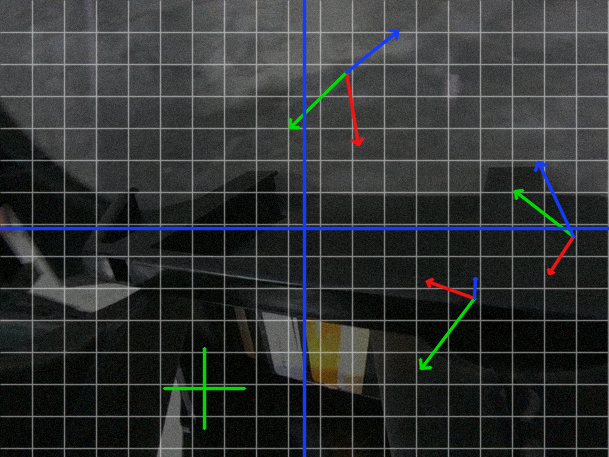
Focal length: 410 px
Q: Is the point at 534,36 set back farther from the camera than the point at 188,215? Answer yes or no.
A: no
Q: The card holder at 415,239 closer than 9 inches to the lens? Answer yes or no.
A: yes
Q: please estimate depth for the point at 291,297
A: about 4 inches
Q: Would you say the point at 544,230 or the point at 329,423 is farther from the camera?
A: the point at 329,423
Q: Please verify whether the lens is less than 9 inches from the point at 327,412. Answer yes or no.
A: yes
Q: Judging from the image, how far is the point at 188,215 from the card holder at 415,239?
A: about 3 inches
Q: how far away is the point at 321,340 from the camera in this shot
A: about 7 inches
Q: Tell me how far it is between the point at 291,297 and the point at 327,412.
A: about 4 inches
